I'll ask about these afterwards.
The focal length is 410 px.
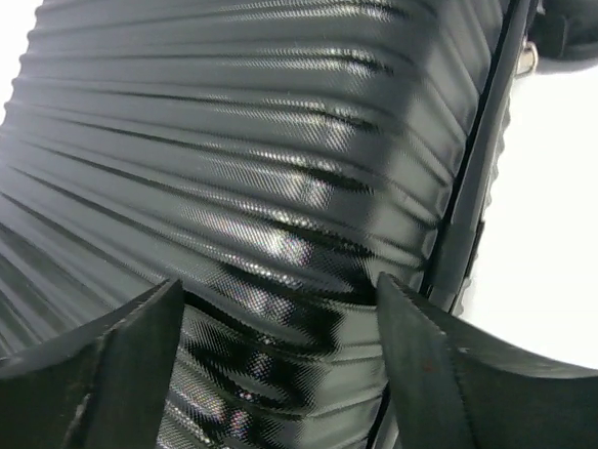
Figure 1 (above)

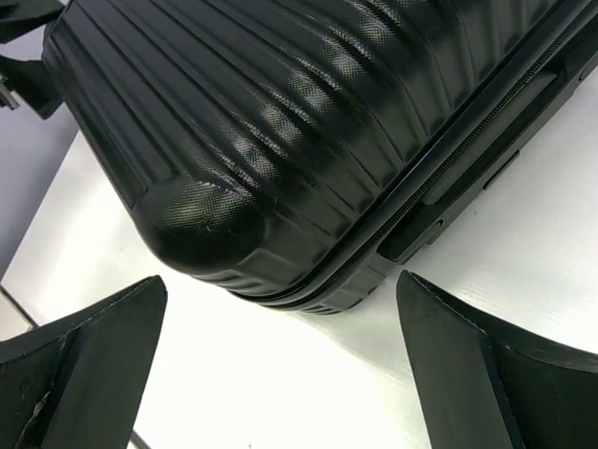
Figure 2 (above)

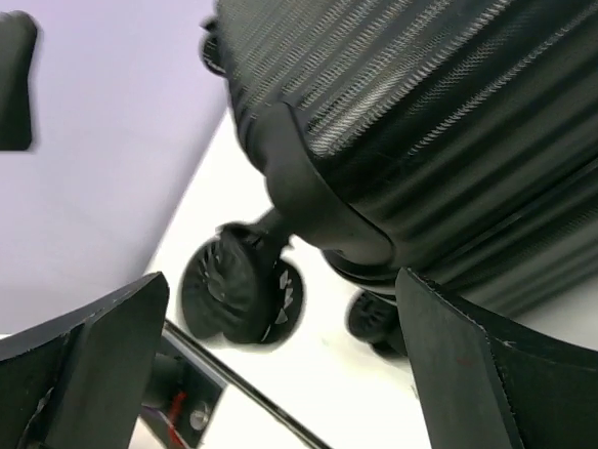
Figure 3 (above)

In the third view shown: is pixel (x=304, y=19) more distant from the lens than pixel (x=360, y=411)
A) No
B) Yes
A)

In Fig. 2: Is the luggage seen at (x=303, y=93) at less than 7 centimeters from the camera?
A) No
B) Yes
A)

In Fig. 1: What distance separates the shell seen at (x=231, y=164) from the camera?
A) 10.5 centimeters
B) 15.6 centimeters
B)

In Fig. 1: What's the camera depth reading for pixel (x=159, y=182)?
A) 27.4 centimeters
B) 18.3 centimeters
B)

